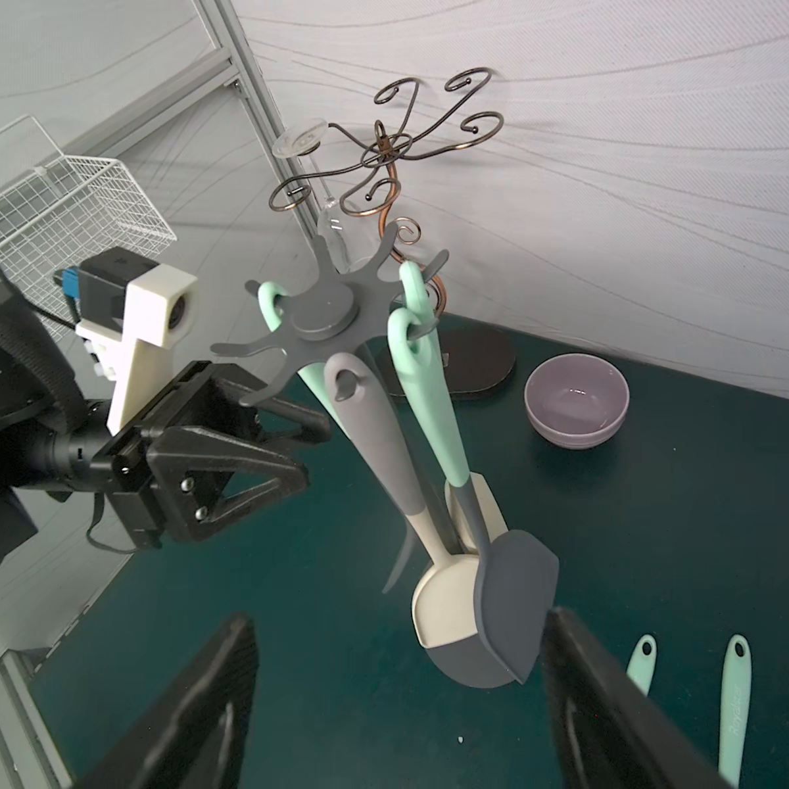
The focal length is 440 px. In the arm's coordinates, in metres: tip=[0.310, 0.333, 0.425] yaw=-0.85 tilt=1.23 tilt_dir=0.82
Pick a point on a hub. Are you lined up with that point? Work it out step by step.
Hub: at (319, 317)
Where the gripper would land, going straight down: (525, 782)
Error right in the picture ≈ -0.042 m
Error up in the picture ≈ 0.134 m
Picture right, in the arm's axes = (cos(yaw), sin(yaw)) = (cos(-0.85), sin(-0.85)) = (0.660, -0.751)
Picture up, in the arm's axes = (-sin(yaw), cos(yaw)) = (0.751, 0.660)
Move = error right × picture right + error up × picture up = -0.042 × (0.660, -0.751) + 0.134 × (0.751, 0.660) = (0.073, 0.120) m
New position = tip + move = (0.310, 0.333) + (0.073, 0.120) = (0.383, 0.453) m
Distance to move = √(0.073² + 0.120²) = 0.140 m
Lined up (within 0.02 m)? 0.140 ≥ 0.02, so no
